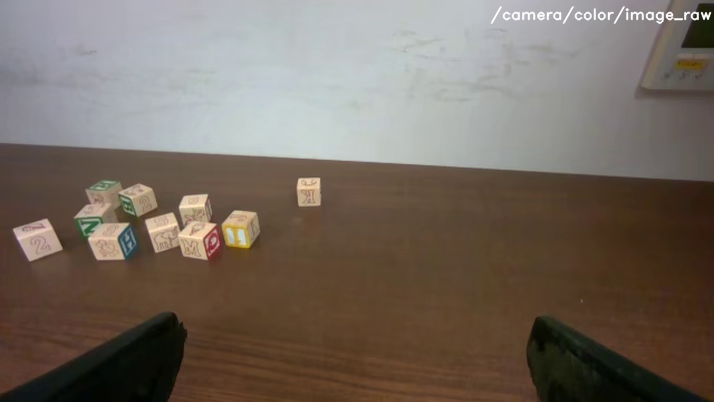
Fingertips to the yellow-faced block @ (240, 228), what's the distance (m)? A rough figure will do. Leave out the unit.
0.33

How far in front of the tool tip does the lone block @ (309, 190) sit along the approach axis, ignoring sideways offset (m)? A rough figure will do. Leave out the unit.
0.37

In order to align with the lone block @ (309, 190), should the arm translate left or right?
left

